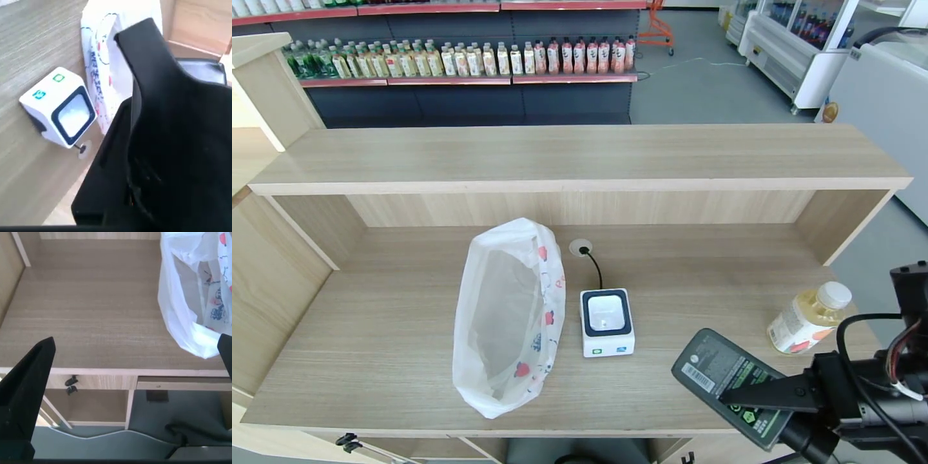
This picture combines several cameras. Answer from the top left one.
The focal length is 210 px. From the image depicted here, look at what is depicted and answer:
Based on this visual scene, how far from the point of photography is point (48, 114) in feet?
1.140

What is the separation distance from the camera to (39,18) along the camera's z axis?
1.067 ft

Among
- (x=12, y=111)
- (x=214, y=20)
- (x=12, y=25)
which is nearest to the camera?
(x=12, y=25)

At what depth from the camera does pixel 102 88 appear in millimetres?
439

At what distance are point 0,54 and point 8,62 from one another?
1.6 centimetres

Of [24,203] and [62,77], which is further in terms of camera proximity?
[24,203]

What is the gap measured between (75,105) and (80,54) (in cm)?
11.3

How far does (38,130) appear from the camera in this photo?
1.381ft

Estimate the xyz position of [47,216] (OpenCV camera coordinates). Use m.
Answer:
(-0.178, 0.268, 0.593)

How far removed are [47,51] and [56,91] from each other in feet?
0.218

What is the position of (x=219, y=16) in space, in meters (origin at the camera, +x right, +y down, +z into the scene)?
(0.377, -0.365, 0.707)

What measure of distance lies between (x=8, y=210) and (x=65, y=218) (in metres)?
0.158

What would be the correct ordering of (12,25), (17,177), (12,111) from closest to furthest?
(12,25) < (12,111) < (17,177)

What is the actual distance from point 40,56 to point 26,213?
1.161 ft

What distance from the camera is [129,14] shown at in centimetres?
43.5

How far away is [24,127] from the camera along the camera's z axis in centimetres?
38.8

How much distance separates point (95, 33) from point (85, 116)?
15.5 cm

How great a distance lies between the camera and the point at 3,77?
319 millimetres

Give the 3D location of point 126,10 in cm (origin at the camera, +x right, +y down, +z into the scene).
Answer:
(2.3, -21.7, 42.7)

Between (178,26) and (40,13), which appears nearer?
(40,13)

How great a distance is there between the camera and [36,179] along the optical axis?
47.7cm

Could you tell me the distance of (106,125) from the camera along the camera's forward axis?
0.553 metres

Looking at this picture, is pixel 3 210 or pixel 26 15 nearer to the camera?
pixel 26 15
